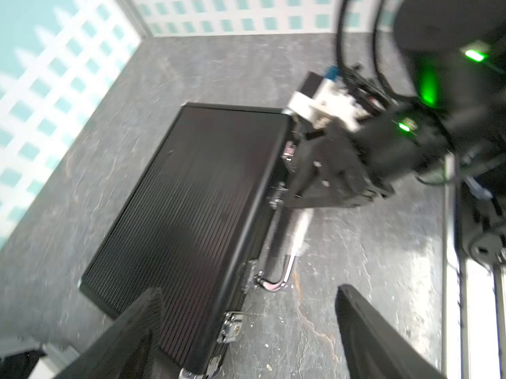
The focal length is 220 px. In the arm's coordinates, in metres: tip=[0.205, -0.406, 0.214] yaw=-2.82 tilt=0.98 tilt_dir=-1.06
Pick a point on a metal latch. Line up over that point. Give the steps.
Metal latch: at (233, 322)
Where the gripper would land: (295, 299)
Error right in the picture ~ -0.063 m
Error up in the picture ~ -0.020 m
Picture right, in the arm's axes = (cos(yaw), sin(yaw)) = (cos(-2.82), sin(-2.82)) = (-0.949, -0.316)
Picture up, in the arm's axes = (-sin(yaw), cos(yaw)) = (0.316, -0.949)
Move = error right * picture right + error up * picture up = -0.063 * (-0.949, -0.316) + (-0.020) * (0.316, -0.949) = (0.053, 0.039) m
Goal = tip + move = (0.205, -0.406) + (0.053, 0.039) = (0.258, -0.367) m
Distance to move = sqrt(0.053**2 + 0.039**2) = 0.066 m
Lined up to begin with (within 0.02 m)? 0.066 >= 0.02, so no
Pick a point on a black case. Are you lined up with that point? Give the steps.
Black case: at (182, 242)
Where the gripper would land: (295, 299)
Error right in the picture ~ -0.120 m
Error up in the picture ~ 0.057 m
Picture right, in the arm's axes = (cos(yaw), sin(yaw)) = (cos(-2.82), sin(-2.82)) = (-0.949, -0.316)
Picture up, in the arm's axes = (-sin(yaw), cos(yaw)) = (0.316, -0.949)
Move = error right * picture right + error up * picture up = -0.120 * (-0.949, -0.316) + 0.057 * (0.316, -0.949) = (0.132, -0.016) m
Goal = tip + move = (0.205, -0.406) + (0.132, -0.016) = (0.337, -0.422) m
Distance to move = sqrt(0.132**2 + (-0.016)**2) = 0.133 m
Lined up (within 0.02 m)? 0.133 >= 0.02, so no
